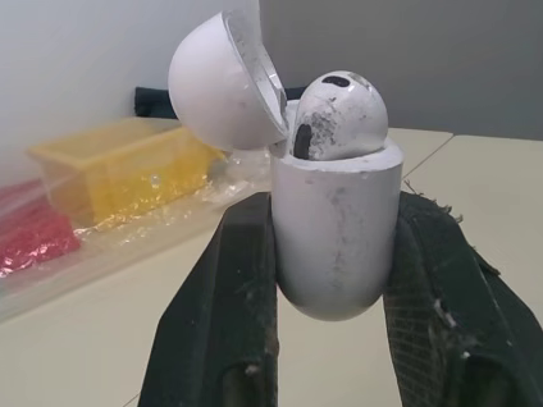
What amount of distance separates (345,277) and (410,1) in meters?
0.840

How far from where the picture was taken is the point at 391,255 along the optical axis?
7.8 cm

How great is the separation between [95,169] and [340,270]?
46.1 cm

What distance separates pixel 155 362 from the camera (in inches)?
2.49

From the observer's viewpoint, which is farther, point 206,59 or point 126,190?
point 126,190

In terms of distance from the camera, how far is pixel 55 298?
1.305ft

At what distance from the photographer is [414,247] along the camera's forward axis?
71 millimetres

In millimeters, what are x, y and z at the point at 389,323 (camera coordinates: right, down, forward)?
(19, 19, 80)

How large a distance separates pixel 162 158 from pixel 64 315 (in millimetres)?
199

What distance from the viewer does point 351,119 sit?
73 mm

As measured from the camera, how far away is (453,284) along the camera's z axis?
0.213ft

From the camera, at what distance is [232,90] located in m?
0.070

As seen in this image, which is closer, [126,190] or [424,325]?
[424,325]

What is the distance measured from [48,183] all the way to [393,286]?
0.509 meters

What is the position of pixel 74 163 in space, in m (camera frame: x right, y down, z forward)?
(-0.195, -0.040, 0.503)

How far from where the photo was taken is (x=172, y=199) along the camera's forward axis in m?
0.527
